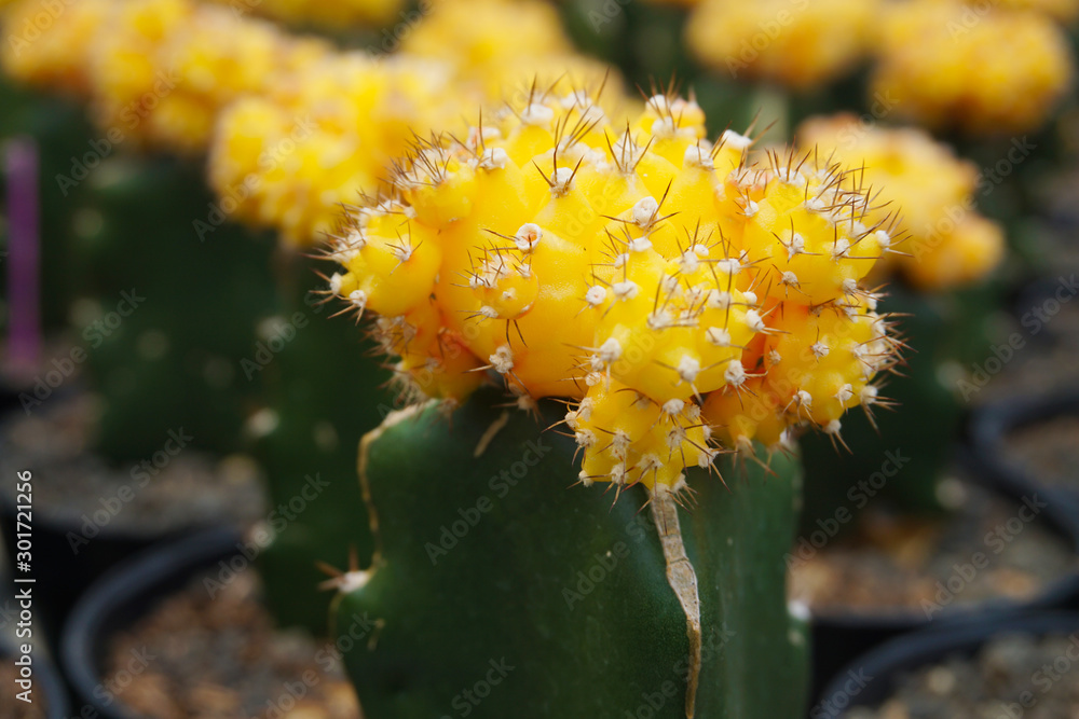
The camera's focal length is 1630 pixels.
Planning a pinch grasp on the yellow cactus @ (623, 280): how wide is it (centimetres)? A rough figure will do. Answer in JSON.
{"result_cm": 5}
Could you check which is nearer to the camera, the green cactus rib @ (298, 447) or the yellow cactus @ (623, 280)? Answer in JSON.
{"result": "yellow cactus"}
